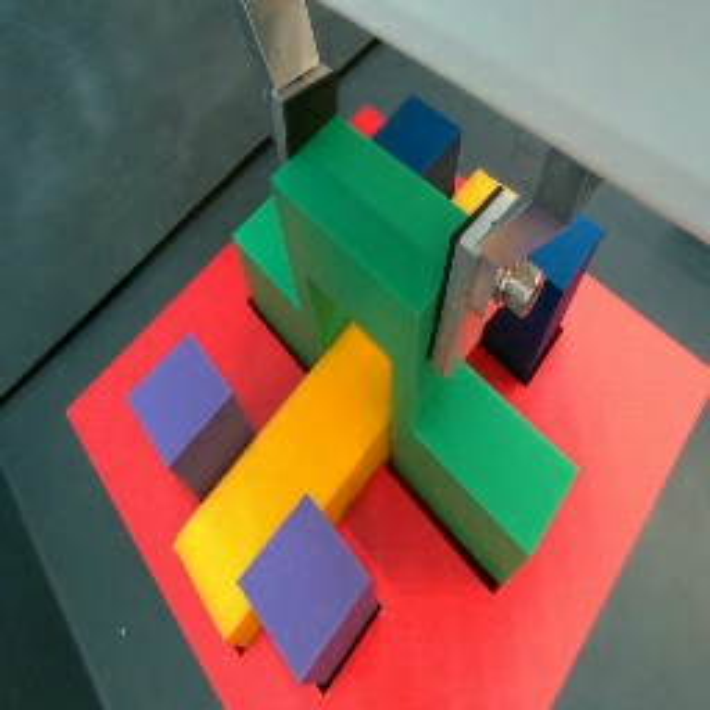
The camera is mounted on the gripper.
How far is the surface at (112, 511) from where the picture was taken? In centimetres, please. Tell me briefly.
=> In camera coordinates, the surface at (112, 511) has a depth of 26.2 cm.
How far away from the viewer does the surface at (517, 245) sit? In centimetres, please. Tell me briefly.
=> From where the picture was taken, the surface at (517, 245) is about 10.3 cm away.
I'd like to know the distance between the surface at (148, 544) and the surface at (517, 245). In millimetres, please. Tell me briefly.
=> Measured in 3D, the distance from the surface at (148, 544) to the surface at (517, 245) is 181 mm.
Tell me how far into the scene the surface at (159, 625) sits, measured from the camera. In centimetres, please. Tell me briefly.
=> In this image, the depth of the surface at (159, 625) is roughly 23.4 cm.
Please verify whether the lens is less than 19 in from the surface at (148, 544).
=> yes
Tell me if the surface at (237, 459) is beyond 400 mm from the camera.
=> no
